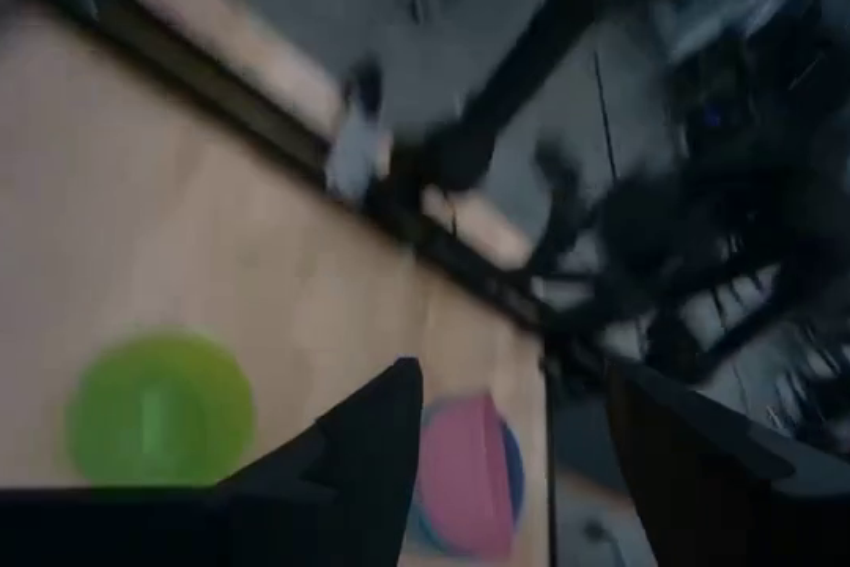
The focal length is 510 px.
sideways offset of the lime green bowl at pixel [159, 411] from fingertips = 0.25m to the left
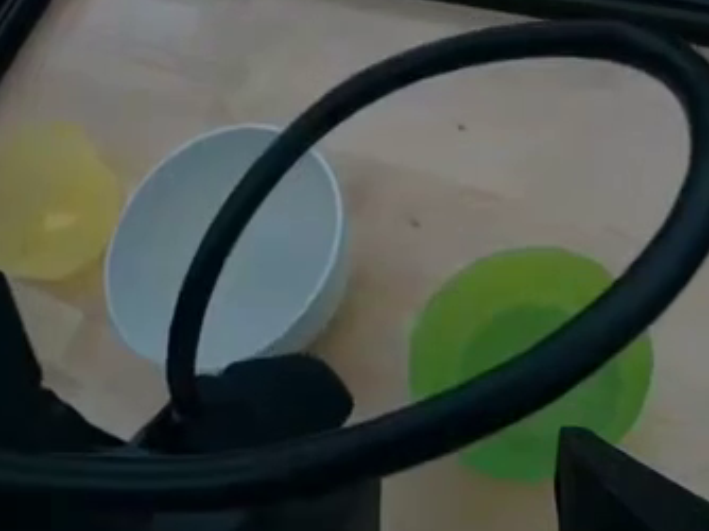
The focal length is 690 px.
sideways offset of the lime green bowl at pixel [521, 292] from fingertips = 0.06m to the right
